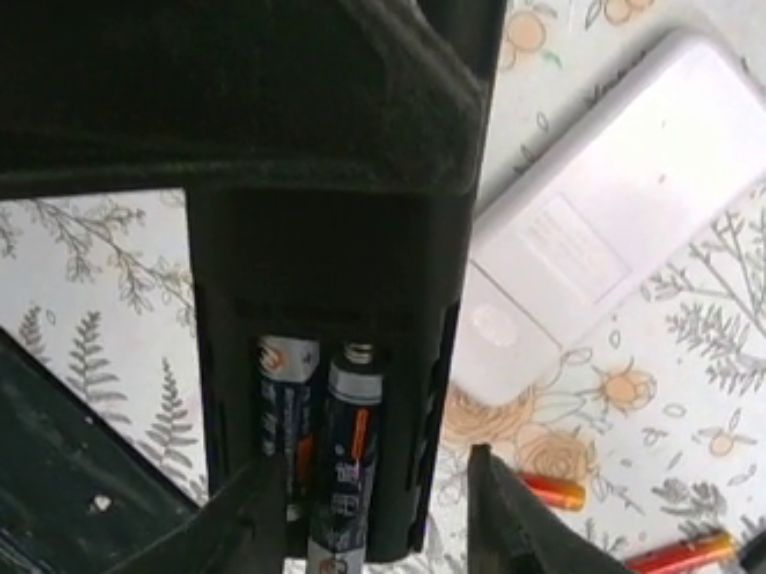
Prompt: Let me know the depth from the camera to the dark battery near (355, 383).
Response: About 13.7 centimeters

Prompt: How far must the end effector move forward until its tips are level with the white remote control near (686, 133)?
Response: About 15.1 centimeters

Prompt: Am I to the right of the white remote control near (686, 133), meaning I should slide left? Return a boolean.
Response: False

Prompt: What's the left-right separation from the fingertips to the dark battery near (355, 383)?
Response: 0.3 centimeters to the left

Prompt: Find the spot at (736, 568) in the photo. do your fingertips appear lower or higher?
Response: Higher

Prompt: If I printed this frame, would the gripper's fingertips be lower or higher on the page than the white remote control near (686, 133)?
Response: Lower

